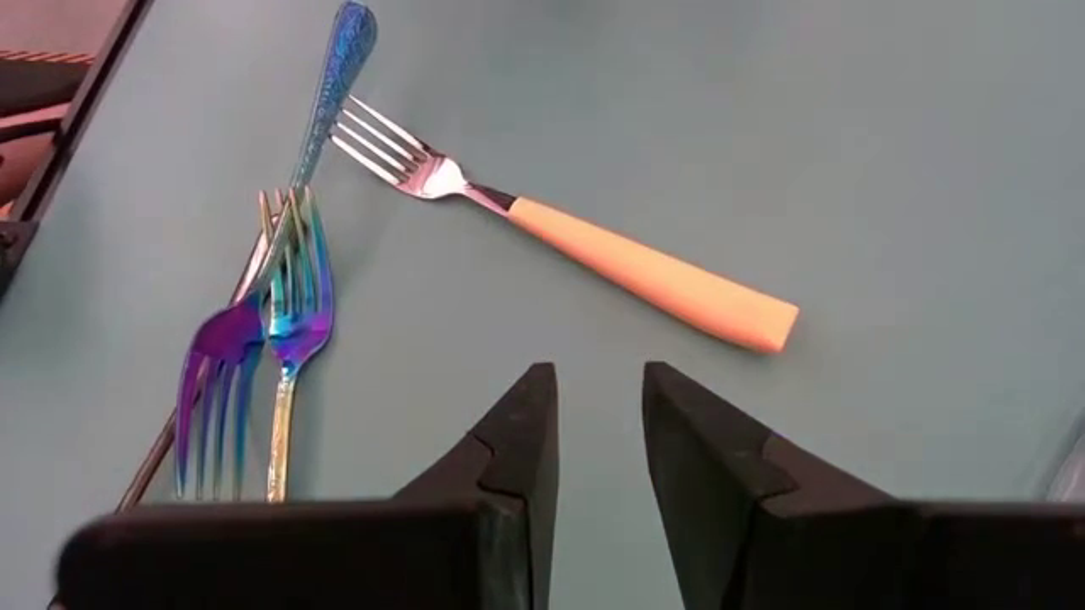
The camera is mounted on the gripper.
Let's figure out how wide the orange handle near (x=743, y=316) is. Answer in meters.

0.017 meters

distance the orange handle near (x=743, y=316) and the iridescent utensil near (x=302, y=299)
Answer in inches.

6.4 inches

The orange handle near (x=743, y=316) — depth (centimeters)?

18.5 centimeters

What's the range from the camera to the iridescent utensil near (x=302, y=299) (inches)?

8.3 inches

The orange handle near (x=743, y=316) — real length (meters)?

0.104 meters

